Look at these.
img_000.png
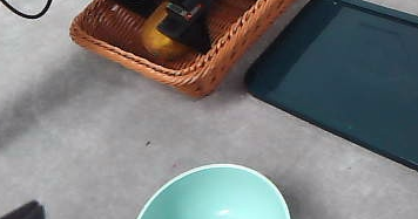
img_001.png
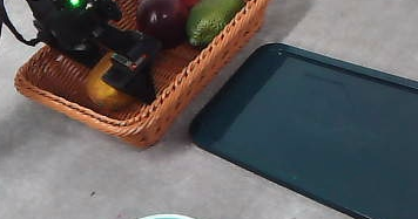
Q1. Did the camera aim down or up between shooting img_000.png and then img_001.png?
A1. up

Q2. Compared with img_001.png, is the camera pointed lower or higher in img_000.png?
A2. lower

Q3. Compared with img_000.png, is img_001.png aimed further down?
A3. no

